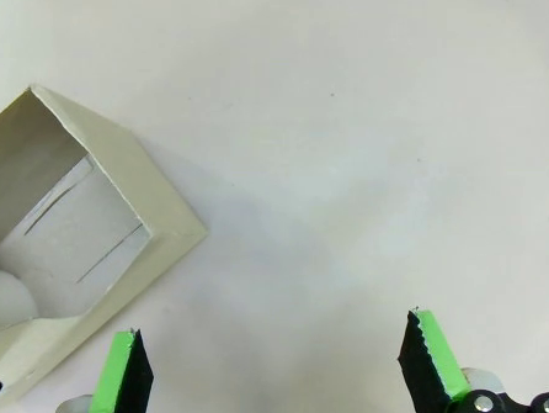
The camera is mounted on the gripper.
I want to know how far the brown cardboard carrier located at (17, 254) is from the camera. Give it in centimeters. Answer: 25.0 cm
Along the viewing direction, how far away is pixel (218, 270)? Give it in centimeters. Answer: 24.0 cm
Is pixel (378, 231) nearer than 10 cm to the camera or not? Answer: no
